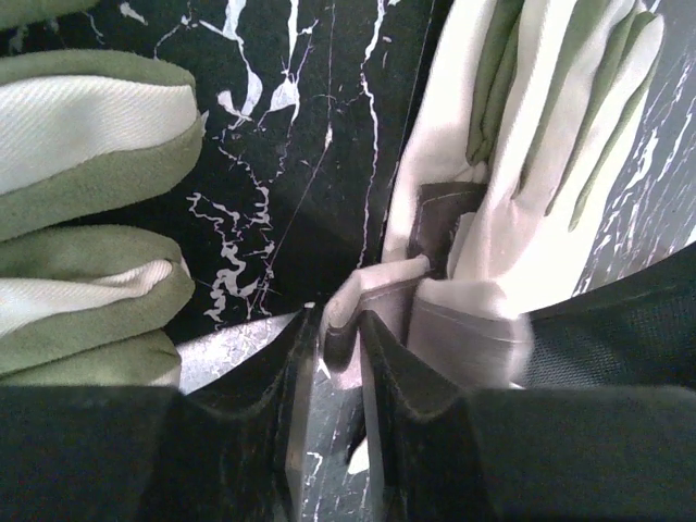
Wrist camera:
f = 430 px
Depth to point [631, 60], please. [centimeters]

17.1 cm

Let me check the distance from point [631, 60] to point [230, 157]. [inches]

6.6 in

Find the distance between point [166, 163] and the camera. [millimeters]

92 mm

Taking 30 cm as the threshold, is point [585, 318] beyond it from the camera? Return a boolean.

False

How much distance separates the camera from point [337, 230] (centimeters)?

14.9 cm

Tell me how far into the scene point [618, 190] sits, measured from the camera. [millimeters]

295 mm

